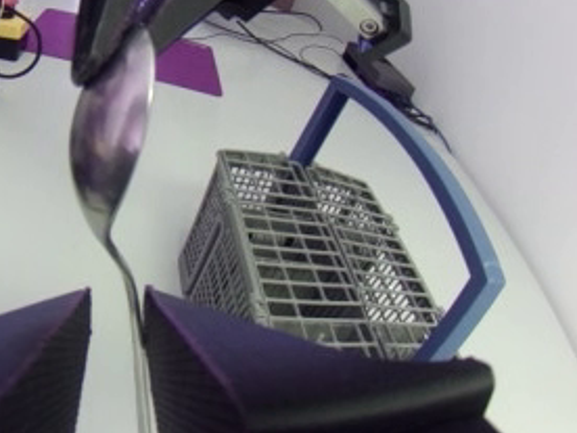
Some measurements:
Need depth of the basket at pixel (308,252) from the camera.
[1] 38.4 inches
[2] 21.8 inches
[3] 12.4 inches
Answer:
[3] 12.4 inches
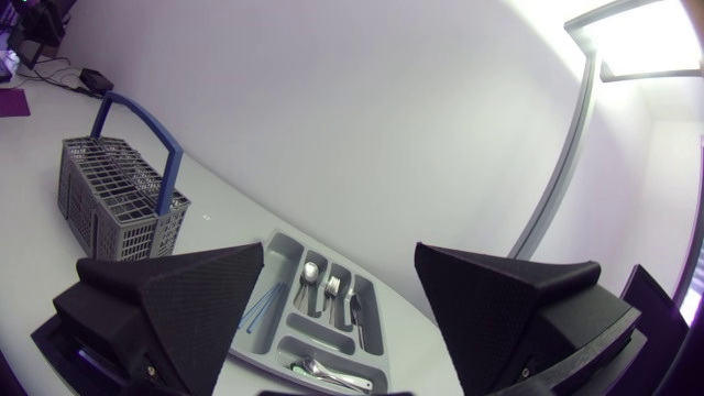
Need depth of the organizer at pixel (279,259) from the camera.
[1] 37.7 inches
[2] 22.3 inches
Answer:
[2] 22.3 inches
